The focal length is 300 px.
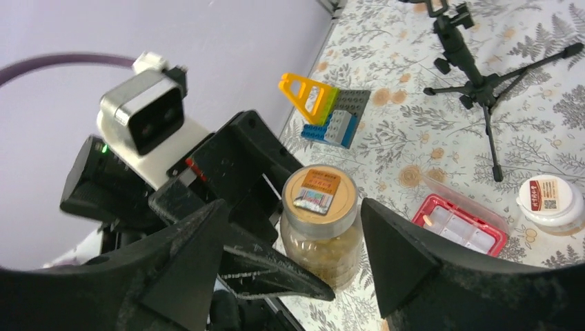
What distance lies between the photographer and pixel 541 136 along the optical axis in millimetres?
382

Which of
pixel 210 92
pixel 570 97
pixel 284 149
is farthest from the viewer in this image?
pixel 210 92

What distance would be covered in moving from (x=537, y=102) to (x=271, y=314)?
0.57m

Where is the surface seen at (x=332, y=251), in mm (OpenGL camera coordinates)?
(21, -46, -165)

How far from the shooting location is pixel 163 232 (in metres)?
0.10

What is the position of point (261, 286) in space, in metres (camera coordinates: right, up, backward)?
(-0.023, -0.080, -0.202)

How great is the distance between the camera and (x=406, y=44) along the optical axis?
584 millimetres

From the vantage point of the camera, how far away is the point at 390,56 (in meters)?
0.61

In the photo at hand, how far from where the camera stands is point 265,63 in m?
0.79

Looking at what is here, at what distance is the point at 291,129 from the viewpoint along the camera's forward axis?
76.9 centimetres

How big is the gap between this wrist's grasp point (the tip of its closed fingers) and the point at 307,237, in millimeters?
22

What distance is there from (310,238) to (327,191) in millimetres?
28

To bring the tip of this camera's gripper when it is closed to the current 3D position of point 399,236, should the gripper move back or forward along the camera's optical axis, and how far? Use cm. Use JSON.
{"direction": "back", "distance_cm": 5.2}

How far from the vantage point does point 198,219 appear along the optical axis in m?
0.11

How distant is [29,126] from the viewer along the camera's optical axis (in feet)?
1.83

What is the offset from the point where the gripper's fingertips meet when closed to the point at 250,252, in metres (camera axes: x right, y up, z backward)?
(-0.027, -0.033, -0.032)

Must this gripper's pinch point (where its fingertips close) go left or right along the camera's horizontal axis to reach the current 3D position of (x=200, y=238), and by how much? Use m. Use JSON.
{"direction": "left", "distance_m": 0.034}

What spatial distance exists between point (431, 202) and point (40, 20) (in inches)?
28.75

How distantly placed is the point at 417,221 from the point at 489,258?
0.40 m

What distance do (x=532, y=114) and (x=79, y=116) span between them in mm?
781

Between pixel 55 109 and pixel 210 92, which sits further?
pixel 210 92

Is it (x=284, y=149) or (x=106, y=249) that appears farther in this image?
(x=106, y=249)

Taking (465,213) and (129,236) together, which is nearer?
(129,236)

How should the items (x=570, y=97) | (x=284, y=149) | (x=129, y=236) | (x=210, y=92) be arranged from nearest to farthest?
1. (x=284, y=149)
2. (x=129, y=236)
3. (x=570, y=97)
4. (x=210, y=92)

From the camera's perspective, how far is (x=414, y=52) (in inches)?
22.22

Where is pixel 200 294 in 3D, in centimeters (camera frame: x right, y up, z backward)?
(-3.5, -4.7, -11.0)

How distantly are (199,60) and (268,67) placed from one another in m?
0.18
